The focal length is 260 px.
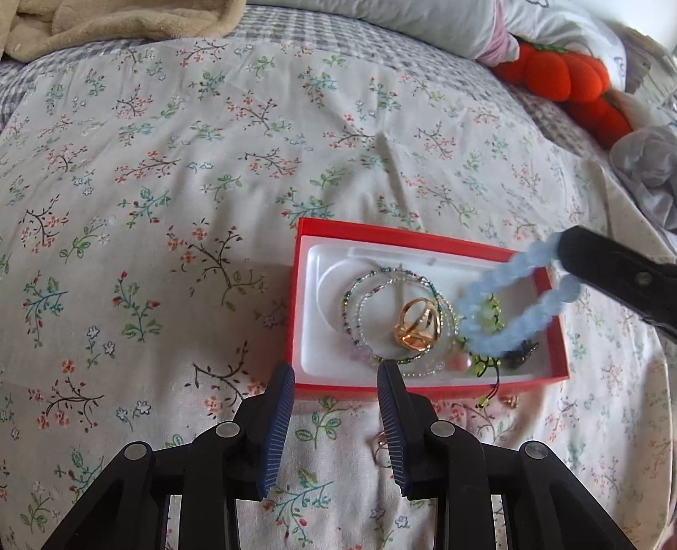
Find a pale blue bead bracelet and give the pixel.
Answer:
[514, 291]

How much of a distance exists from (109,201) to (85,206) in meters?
0.03

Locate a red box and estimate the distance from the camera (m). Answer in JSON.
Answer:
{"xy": [382, 234], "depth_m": 0.181}

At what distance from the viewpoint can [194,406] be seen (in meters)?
0.16

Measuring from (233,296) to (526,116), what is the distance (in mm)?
567

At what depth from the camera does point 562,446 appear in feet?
0.63

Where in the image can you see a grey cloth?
(647, 164)

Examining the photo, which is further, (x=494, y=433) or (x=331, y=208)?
(x=331, y=208)

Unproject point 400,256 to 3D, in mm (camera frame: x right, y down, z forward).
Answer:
(38, -18, 191)

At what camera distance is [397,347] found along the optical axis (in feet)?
0.55

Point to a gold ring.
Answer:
(417, 324)

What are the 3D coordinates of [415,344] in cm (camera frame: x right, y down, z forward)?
(4.3, 3.4, 17.0)

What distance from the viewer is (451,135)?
0.35 m

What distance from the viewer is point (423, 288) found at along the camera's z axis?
189 mm

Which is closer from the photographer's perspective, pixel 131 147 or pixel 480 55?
pixel 131 147

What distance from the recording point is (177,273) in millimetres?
190

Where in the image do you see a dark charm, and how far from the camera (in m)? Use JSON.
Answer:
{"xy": [521, 351], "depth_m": 0.171}

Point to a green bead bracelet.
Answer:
[494,318]

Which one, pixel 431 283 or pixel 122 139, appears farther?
pixel 122 139

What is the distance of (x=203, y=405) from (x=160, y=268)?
0.10m

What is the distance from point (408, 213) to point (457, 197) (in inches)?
2.89

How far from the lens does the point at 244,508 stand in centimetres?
13.8

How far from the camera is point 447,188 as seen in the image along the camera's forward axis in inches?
11.73
